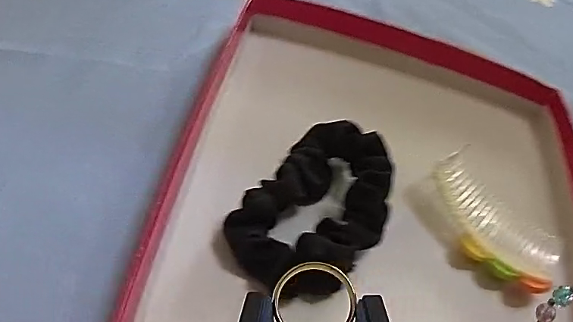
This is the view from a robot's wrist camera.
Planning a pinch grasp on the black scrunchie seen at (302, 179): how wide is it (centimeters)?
4.8 cm
